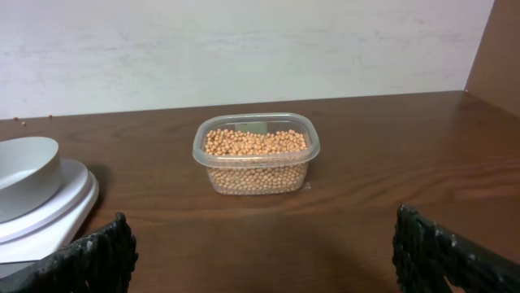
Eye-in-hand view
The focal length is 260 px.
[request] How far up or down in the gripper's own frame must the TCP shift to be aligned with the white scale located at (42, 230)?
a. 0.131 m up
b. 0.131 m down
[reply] b
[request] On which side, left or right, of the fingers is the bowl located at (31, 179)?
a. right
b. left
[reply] b
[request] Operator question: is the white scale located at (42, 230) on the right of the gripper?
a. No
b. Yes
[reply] a
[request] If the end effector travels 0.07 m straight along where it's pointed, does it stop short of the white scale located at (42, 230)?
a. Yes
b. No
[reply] a
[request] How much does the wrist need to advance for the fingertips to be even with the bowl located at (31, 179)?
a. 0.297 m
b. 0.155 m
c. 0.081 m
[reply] b
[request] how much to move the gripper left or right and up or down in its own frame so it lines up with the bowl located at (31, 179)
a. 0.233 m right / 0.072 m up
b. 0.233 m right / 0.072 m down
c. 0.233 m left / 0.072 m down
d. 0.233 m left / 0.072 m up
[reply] c
